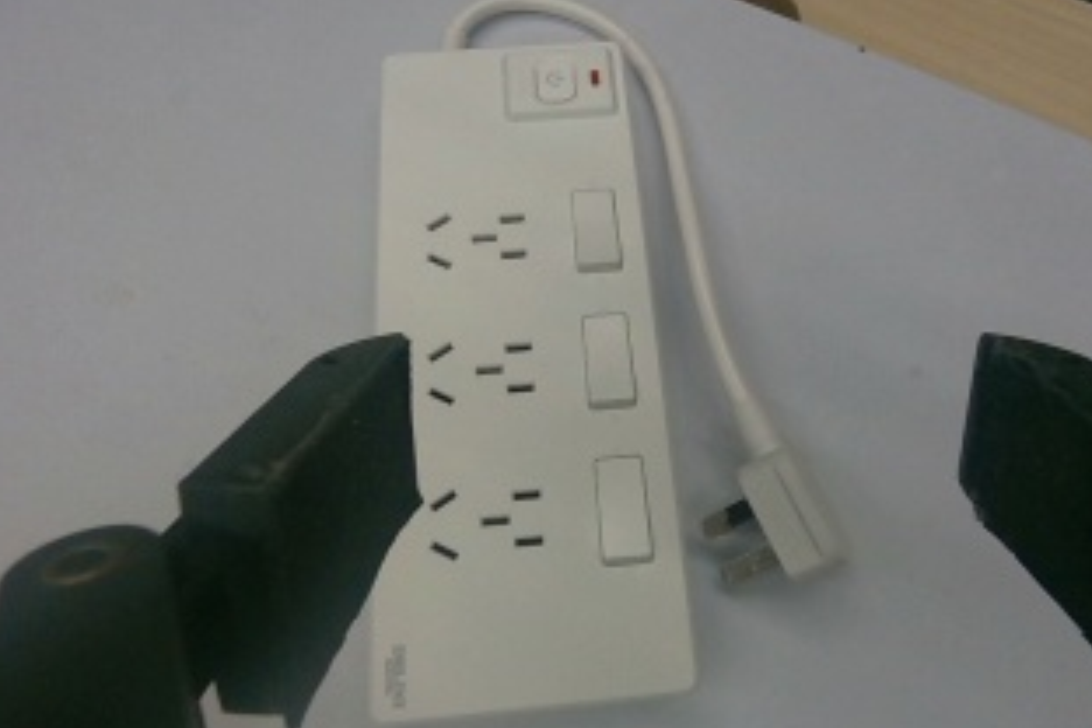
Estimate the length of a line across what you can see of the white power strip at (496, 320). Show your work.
True size ≈ 20.9 cm
Endpoints: (470, 49), (535, 704)
Size in the image = √((535 − 470)² + (704 − 49)²) = 658 px
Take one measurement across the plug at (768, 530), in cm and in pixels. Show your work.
True size ≈ 3.1 cm
Endpoints: (739, 471), (792, 578)
Size in the image = √((792 − 739)² + (578 − 471)²) = 119 px
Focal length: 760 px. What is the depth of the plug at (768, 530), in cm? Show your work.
Distance = focal length × true size / size in the image = 760 × 3.1 / 119 = 19.8 cm
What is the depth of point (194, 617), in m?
0.066
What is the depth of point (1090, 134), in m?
0.315
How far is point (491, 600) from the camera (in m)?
0.204
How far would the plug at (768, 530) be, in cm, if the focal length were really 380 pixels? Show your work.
Distance = focal length × true size / size in the image = 380 × 3.1 / 119 = 9.9 cm
